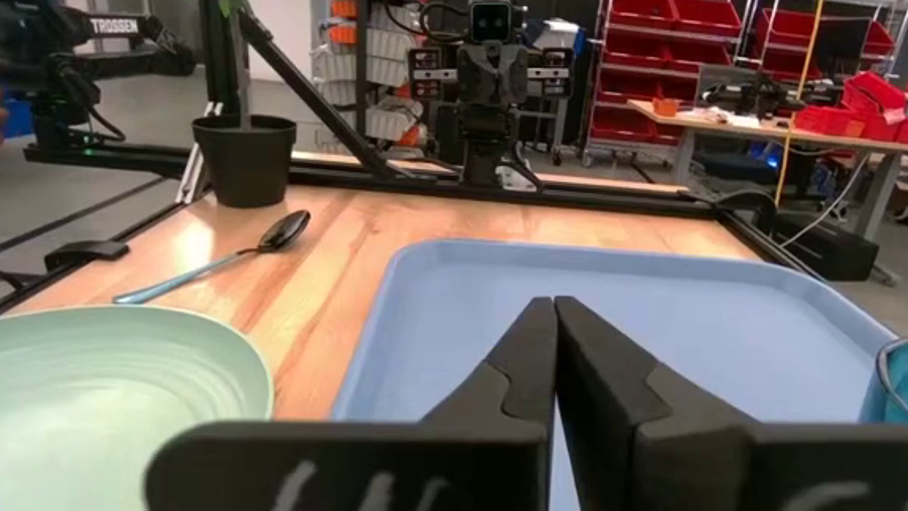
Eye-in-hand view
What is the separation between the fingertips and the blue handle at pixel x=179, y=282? 0.445 m.
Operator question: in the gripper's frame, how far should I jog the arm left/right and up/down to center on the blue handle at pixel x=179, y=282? Left by 0.292 m, down by 0.144 m.
